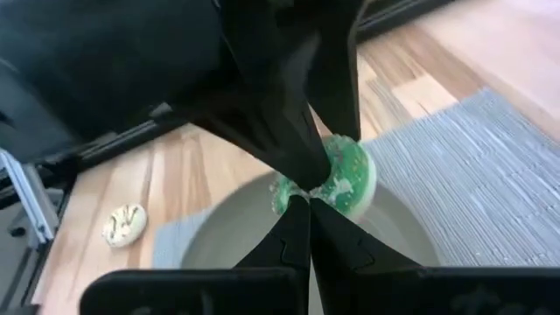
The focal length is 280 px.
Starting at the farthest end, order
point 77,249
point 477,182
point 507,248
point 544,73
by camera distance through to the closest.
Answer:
1. point 77,249
2. point 544,73
3. point 477,182
4. point 507,248

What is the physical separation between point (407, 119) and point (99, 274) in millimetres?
353

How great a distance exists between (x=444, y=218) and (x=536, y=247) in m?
0.053

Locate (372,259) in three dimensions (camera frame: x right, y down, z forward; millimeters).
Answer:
(20, 22, 61)

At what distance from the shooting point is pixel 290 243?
0.069m

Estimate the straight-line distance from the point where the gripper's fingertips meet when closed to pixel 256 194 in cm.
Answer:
14.9

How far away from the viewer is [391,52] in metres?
0.344

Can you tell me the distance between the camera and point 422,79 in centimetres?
30.0

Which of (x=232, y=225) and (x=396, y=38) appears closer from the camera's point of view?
(x=232, y=225)

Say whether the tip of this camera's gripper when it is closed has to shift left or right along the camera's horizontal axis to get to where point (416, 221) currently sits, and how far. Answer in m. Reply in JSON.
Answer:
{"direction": "right", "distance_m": 0.080}

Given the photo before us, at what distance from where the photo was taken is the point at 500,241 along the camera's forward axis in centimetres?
18.7

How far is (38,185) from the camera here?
371 mm

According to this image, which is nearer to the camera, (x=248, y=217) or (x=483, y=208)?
(x=483, y=208)

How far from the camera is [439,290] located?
0.035 m

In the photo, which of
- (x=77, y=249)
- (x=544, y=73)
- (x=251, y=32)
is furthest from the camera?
(x=77, y=249)

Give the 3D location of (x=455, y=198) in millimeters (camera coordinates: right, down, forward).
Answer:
(133, 30, 214)

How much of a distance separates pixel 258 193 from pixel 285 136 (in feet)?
0.507

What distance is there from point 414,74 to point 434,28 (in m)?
0.086

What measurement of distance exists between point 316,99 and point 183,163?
24.9 centimetres

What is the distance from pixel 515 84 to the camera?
0.839 ft

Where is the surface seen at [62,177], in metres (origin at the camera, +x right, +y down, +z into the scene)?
(-0.324, 0.026, 0.416)

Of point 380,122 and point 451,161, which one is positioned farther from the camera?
point 380,122

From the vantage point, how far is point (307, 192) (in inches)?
4.83

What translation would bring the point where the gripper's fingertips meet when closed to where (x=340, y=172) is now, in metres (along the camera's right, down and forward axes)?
(0.016, -0.013, 0.015)

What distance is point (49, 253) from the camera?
1.129ft

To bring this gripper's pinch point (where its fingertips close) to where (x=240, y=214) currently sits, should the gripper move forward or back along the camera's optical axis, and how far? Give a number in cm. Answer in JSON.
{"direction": "forward", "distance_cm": 14.1}

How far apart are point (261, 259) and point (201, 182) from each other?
0.913 ft
